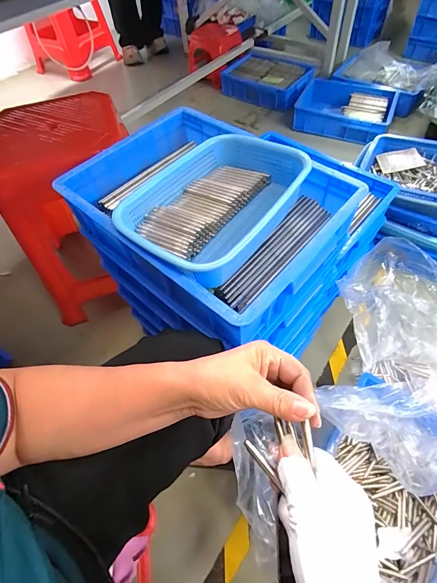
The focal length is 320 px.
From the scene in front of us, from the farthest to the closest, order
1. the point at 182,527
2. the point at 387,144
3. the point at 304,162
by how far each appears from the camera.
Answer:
the point at 387,144, the point at 182,527, the point at 304,162

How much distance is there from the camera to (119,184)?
23.34 inches

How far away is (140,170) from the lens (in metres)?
0.610

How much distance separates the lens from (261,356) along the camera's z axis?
298mm

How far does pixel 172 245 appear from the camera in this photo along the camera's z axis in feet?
1.514

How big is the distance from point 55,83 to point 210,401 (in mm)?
2290

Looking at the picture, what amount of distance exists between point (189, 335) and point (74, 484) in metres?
0.199

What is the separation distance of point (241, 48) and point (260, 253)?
1.736 m

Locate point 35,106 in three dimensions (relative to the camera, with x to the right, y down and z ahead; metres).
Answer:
(-0.415, -0.424, 0.718)

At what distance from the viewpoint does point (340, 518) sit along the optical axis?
0.243 m

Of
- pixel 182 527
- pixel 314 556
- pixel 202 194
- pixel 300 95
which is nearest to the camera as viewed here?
pixel 314 556

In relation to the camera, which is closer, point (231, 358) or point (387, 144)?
point (231, 358)

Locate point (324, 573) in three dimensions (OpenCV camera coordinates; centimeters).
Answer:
(7.0, 18.2, 21.9)

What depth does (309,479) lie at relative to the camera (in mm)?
256

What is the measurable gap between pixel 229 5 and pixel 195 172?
1825mm

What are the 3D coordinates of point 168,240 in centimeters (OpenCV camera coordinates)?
(-7.2, -7.7, 46.8)

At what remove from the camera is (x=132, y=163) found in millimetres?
586

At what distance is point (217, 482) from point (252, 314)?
531 millimetres

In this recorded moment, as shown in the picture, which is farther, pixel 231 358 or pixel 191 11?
pixel 191 11

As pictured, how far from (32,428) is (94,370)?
2.81 inches

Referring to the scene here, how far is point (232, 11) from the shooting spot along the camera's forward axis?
174.5cm

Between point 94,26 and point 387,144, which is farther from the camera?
point 94,26

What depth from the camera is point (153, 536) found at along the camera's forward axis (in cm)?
69.1
